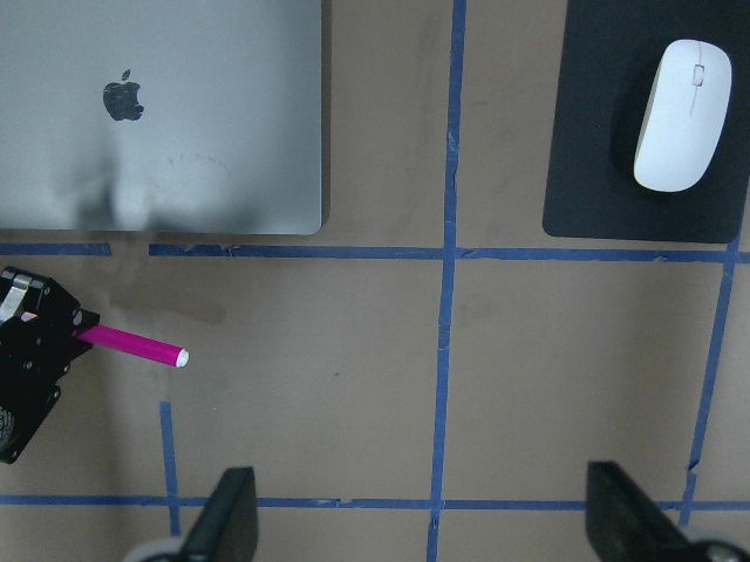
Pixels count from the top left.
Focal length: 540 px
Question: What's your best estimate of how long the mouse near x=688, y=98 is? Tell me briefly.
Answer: Roughly 4.5 in at its longest.

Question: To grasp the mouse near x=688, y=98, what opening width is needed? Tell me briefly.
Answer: 2.4 in

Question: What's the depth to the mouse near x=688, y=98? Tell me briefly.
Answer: Depth: 15.9 in.

